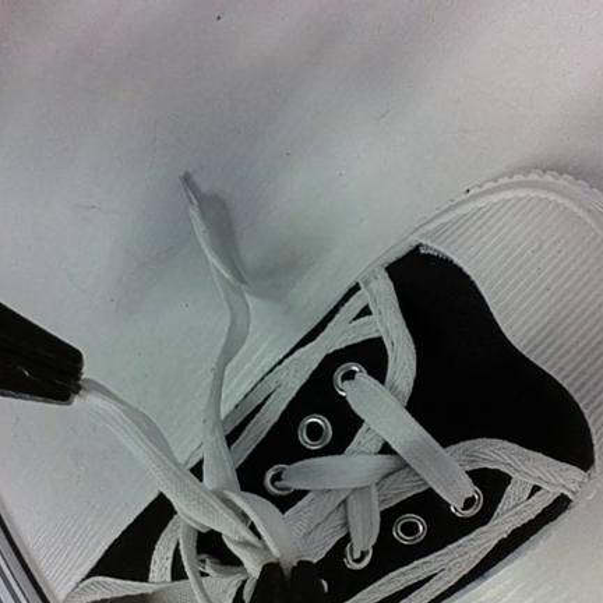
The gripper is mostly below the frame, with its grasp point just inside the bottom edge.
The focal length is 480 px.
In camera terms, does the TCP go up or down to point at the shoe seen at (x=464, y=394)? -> up
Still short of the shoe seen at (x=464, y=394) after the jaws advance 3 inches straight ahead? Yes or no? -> no
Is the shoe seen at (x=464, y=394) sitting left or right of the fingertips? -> right
